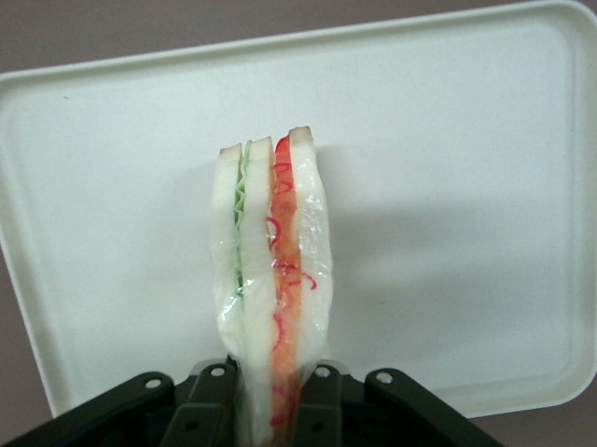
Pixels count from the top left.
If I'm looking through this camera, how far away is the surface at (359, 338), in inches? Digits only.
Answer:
9.9
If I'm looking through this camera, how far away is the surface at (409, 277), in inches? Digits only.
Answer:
9.7
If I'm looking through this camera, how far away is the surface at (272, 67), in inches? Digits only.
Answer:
8.6
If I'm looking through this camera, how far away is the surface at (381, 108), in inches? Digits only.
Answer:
8.9
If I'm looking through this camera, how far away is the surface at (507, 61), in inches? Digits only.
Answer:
8.7
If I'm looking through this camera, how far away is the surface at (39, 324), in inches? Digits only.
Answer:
9.6
